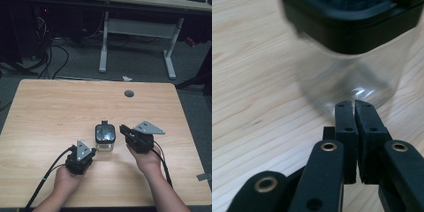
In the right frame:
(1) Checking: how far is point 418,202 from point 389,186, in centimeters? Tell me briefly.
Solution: The straight-line distance between point 418,202 and point 389,186 is 2.4 centimeters.
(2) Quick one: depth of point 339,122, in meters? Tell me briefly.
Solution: Seen from the camera, point 339,122 lies at a depth of 0.089 meters.
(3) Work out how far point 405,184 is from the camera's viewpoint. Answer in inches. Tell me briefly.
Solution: In camera coordinates, point 405,184 has a depth of 2.1 inches.
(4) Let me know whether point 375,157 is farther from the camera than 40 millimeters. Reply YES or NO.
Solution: YES
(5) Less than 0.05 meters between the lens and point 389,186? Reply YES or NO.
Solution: NO
